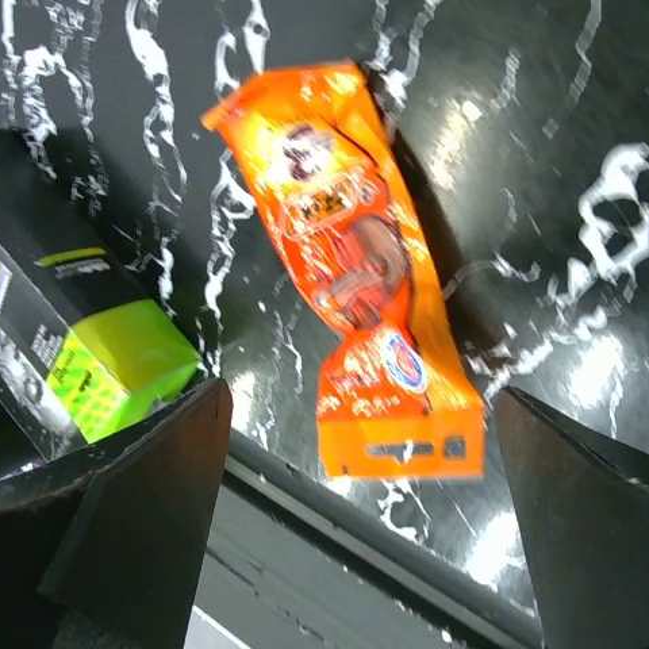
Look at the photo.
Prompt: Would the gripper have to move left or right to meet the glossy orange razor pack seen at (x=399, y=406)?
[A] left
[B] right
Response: [B]

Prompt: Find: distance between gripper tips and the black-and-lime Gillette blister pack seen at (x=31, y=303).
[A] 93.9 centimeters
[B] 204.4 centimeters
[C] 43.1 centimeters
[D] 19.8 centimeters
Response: [D]

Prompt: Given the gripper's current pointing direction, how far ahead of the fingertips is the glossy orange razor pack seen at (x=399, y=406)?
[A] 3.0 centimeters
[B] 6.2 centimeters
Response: [A]

